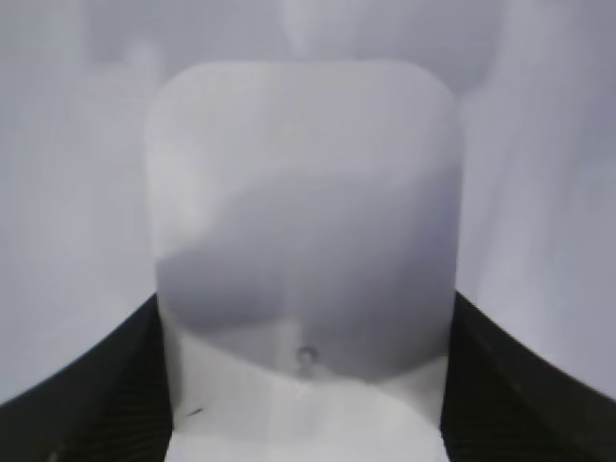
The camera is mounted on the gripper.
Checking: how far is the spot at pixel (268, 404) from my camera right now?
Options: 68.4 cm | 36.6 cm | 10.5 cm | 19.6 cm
10.5 cm
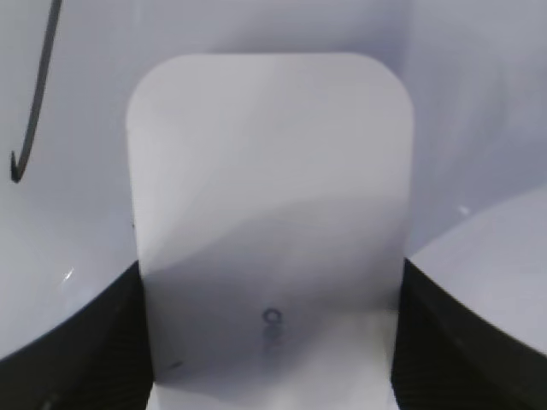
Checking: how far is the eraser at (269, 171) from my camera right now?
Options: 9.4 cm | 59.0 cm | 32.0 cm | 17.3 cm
9.4 cm
